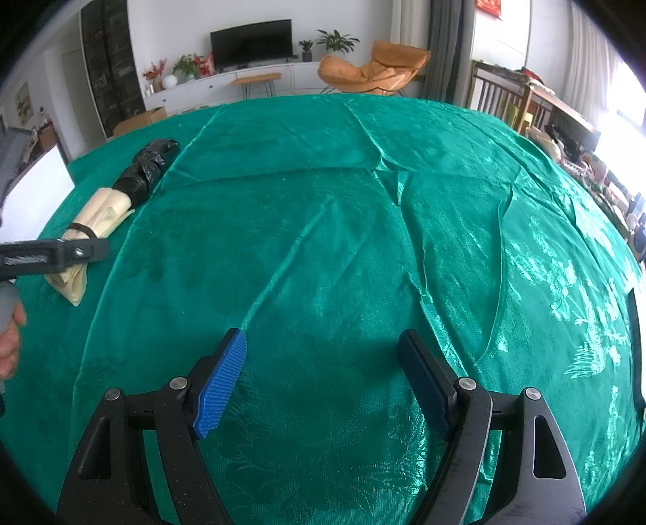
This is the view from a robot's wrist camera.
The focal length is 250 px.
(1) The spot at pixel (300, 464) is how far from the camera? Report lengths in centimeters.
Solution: 8.0
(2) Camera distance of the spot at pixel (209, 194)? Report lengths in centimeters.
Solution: 19.8
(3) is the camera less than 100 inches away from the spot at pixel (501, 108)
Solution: Yes
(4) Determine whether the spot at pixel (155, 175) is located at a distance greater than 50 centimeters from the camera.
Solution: No
